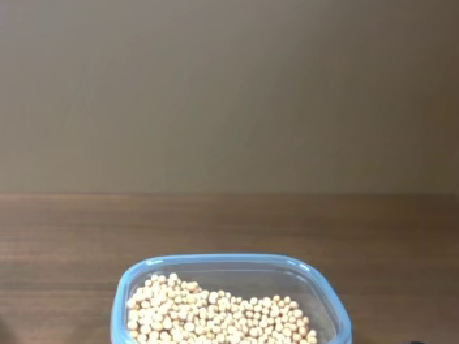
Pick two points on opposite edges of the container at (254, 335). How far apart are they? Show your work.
Actual size ~ 15.6 cm
Opposite edges: (111, 335), (351, 335)
Size in the image = 351 - 111 = 240 px
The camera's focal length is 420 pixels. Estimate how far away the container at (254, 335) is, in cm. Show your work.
Depth = focal length * actual size / size in the image = 420 * 15.6 / 240 = 27.3 cm
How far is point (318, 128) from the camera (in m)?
0.620
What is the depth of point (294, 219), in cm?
58.3
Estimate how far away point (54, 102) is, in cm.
56.6
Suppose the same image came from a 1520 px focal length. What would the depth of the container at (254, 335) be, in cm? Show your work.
Depth = focal length * actual size / size in the image = 1520 * 15.6 / 240 = 98.8 cm
